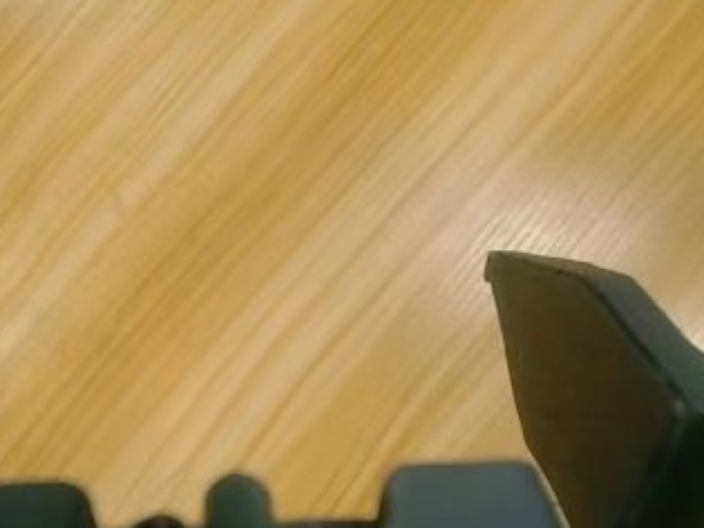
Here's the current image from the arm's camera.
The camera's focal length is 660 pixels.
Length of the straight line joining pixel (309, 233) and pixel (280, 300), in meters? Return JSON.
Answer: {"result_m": 0.035}
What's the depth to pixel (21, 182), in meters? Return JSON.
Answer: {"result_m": 0.315}
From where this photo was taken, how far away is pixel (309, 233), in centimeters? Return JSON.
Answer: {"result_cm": 31.5}
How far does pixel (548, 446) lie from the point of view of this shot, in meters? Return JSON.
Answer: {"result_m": 0.105}
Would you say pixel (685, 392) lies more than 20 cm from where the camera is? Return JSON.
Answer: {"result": false}
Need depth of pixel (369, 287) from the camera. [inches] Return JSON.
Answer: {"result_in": 12.2}
